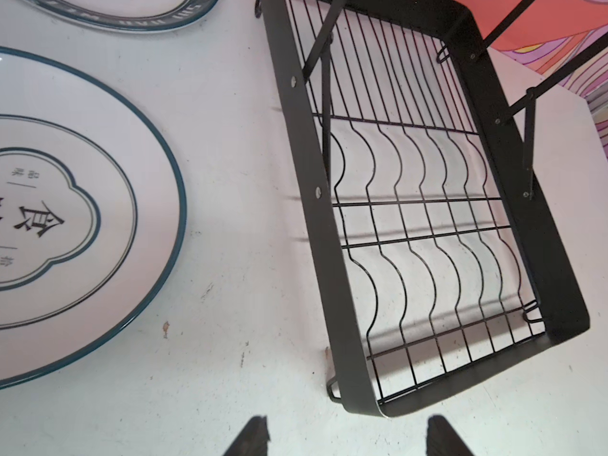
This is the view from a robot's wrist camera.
Suppose a sheet of paper hides the photo's left half. Would most of the dish rack seen at (451, 291) be hidden?
Options: yes | no
Answer: no
Pushing the lettered plate seen at (37, 192) from its left side in the image, would it travel toward the edge or the middle of the photo?
Options: the middle | the edge
Answer: the middle
